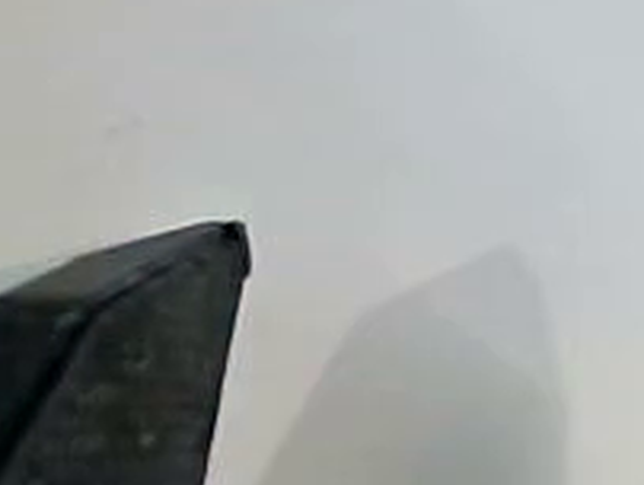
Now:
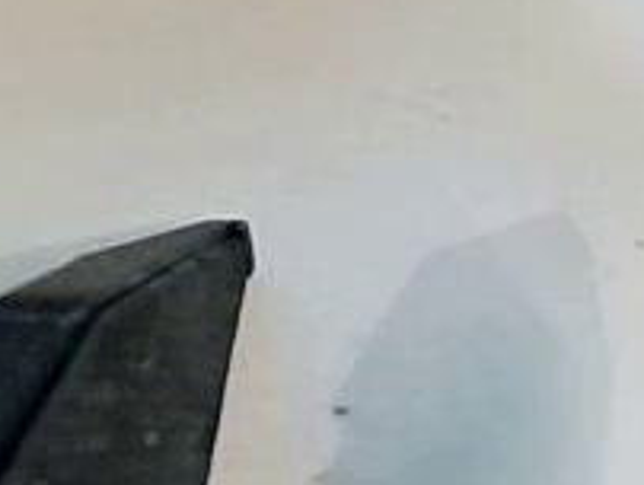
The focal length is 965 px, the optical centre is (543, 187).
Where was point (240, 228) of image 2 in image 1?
on the gripper
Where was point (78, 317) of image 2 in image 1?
on the gripper
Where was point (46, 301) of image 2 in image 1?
on the gripper
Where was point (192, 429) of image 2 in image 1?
on the gripper
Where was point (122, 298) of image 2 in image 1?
on the gripper
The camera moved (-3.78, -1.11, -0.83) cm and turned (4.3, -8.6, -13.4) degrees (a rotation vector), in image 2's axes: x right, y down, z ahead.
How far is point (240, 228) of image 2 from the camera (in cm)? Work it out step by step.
Same point in image 1: it moves with the camera, so can't triangulate
Depth by eye ~ 9.1 cm
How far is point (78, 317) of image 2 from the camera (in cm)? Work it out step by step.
Same point in image 1: it moves with the camera, so can't triangulate
Depth by eye ~ 7.0 cm
